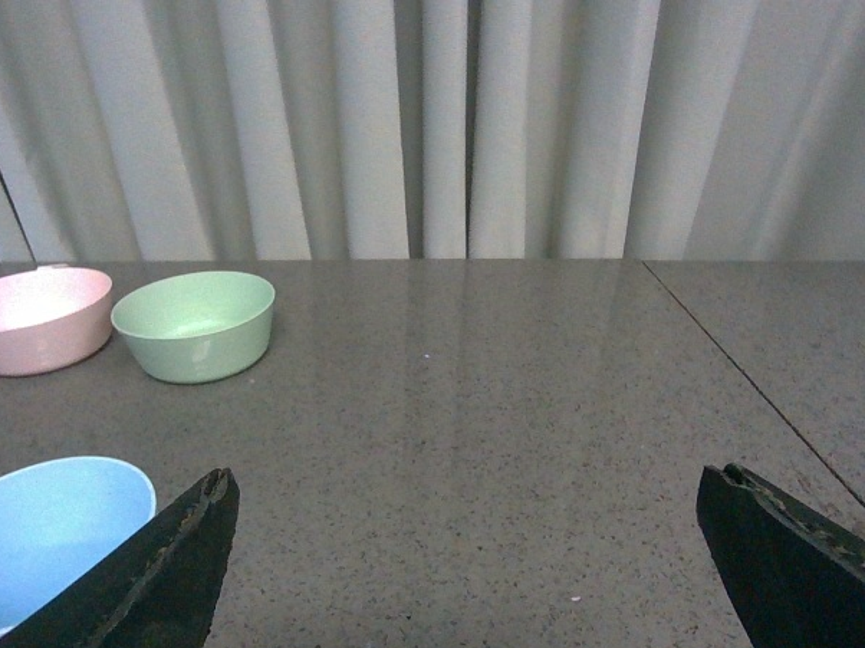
fingertip-to-blue cup distance = 20.5 cm
